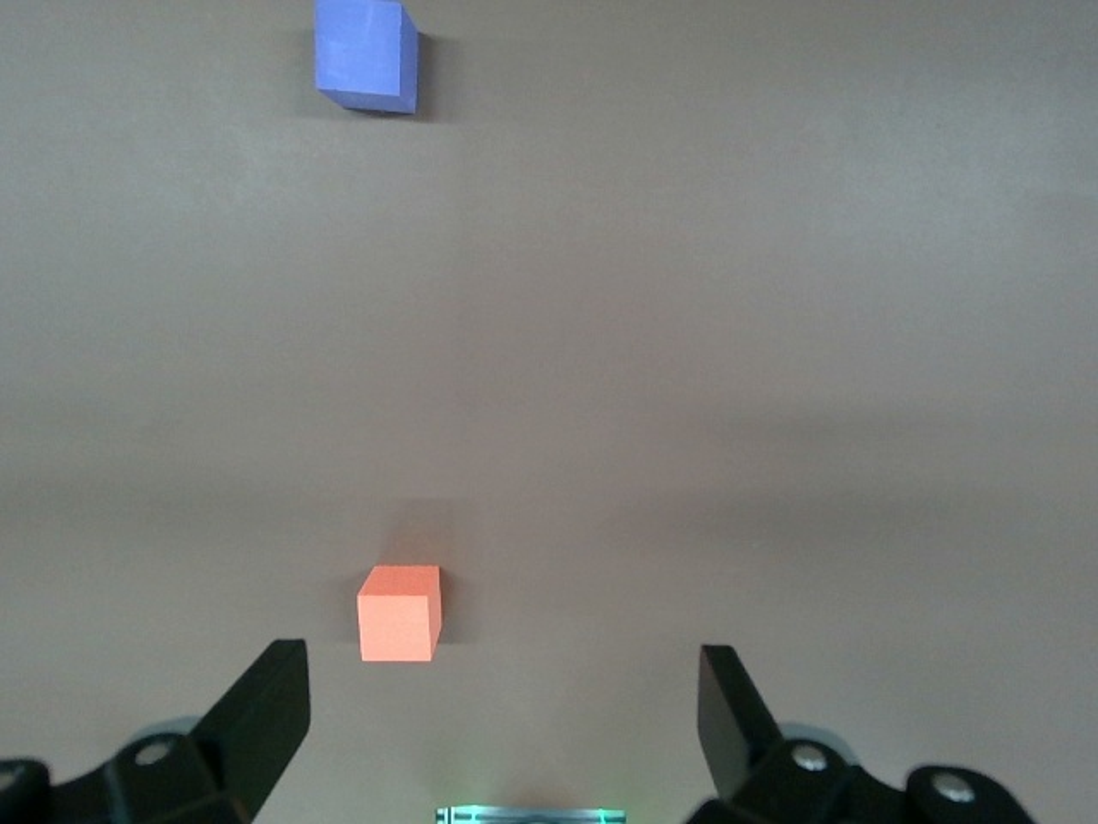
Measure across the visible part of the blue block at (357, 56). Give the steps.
Physical span ~ 7.2 cm
Edges: (316, 56), (417, 56)
Span in the image = 417 - 316 = 101 px
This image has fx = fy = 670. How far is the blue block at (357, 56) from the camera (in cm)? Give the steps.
Depth = focal length * physical span / span in the image = 670 * 7.2 / 101 = 47.8 cm
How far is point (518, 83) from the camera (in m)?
0.520
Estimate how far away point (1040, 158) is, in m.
0.538
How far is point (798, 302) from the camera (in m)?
0.562
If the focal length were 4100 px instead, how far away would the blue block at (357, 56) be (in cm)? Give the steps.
Depth = focal length * physical span / span in the image = 4100 * 7.2 / 101 = 292.3 cm
